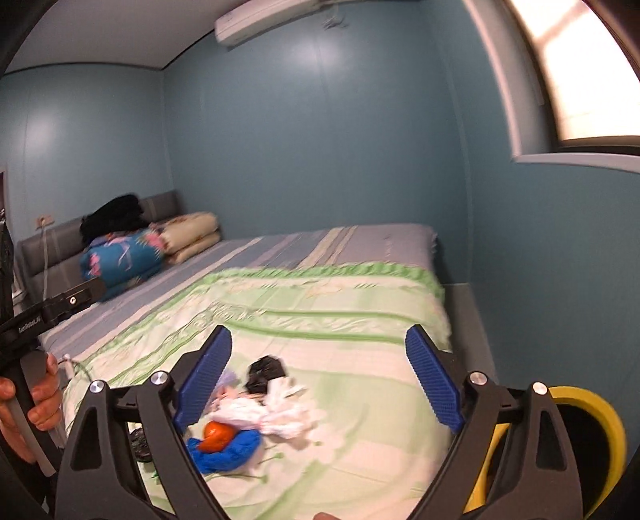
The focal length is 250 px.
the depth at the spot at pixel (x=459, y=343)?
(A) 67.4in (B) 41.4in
B
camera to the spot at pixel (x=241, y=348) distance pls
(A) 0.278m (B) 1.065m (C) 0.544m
C
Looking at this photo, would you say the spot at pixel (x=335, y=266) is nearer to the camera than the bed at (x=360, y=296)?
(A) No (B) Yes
A
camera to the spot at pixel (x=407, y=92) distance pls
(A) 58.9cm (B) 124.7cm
B
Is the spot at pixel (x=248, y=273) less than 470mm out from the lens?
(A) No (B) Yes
A
